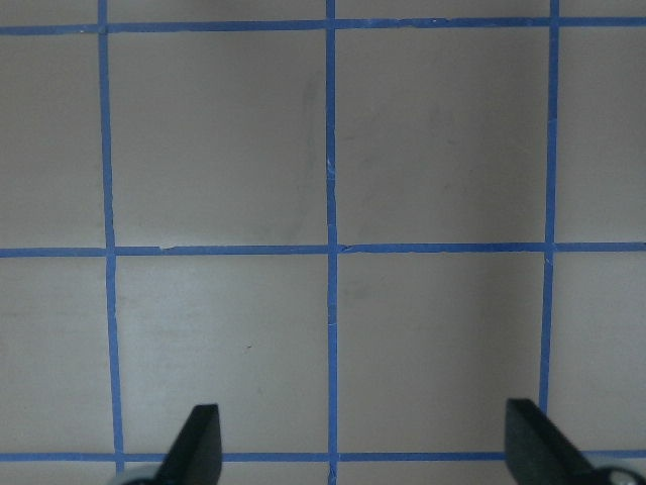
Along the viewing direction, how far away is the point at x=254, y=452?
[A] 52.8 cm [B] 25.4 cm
A

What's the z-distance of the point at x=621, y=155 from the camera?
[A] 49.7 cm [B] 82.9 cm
A

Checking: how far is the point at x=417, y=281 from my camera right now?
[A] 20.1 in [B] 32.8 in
A

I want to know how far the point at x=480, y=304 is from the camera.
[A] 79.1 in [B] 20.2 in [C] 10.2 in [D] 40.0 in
B

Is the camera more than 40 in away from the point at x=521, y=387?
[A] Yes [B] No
B

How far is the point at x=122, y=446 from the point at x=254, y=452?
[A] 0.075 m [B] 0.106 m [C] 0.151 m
C

